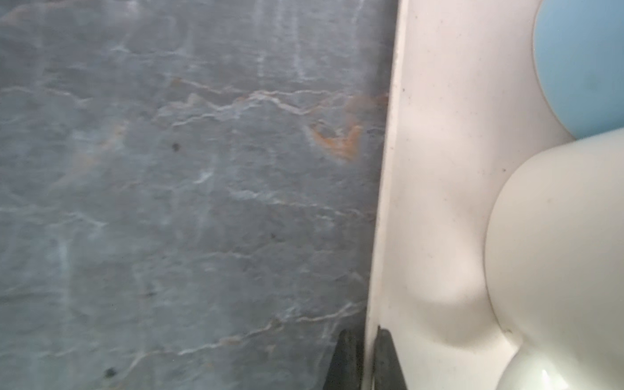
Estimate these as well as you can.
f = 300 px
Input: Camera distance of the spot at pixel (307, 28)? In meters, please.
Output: 0.108 m
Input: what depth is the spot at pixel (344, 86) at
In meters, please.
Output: 0.107 m
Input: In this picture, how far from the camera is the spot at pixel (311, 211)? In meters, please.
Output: 0.104 m
